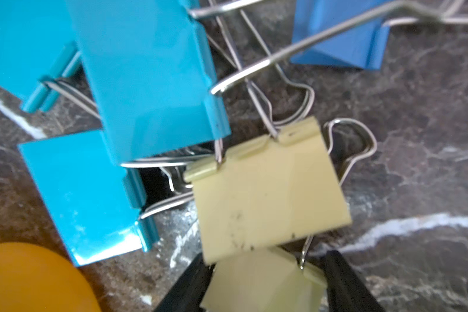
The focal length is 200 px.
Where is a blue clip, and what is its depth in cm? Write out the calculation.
Pixel: (92, 193)
Opposite edges: (66, 135), (121, 253)
Span in pixels = √((121 − 66)² + (253 − 135)²) = 130 px
True span ≈ 4.9 cm
Distance = focal length × true span / span in pixels = 200 × 4.9 / 130 = 7.5 cm
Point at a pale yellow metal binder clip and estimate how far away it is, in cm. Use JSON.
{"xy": [249, 217], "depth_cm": 6.6}
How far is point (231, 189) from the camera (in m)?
0.07
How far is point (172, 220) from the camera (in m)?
0.10
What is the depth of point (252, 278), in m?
0.08
